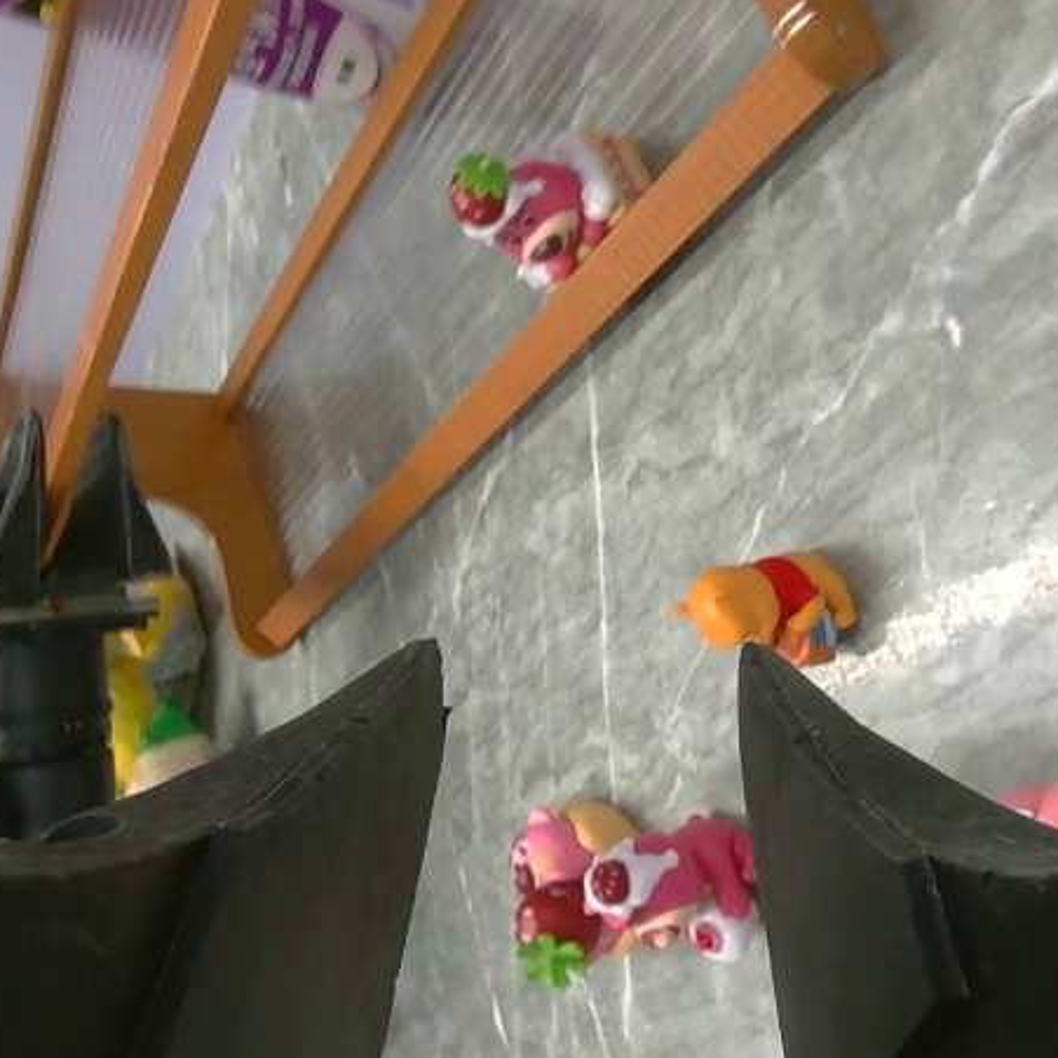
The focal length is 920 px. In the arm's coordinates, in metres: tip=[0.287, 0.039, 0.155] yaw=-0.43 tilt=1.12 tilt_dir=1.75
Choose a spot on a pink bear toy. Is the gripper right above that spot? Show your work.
Pink bear toy: pixel (662, 885)
Where the gripper would land: (1025, 606)
Gap right in the picture ≈ -0.088 m
Gap up in the picture ≈ -0.090 m
Picture right, in the arm's axes = (cos(yaw), sin(yaw)) = (cos(-0.43), sin(-0.43)) = (0.909, -0.417)
Picture up, in the arm's axes = (-sin(yaw), cos(yaw)) = (0.417, 0.909)
Move = gap right · picture right + gap up · picture up = -0.088 · (0.909, -0.417) + (-0.090) · (0.417, 0.909) = (-0.118, -0.045) m
Goal = tip + move = (0.287, 0.039) + (-0.118, -0.045) = (0.169, -0.006) m
Distance to move = √((-0.118)² + (-0.045)²) = 0.126 m
Lined up (within 0.02 m)? 0.126 ≥ 0.02, so no
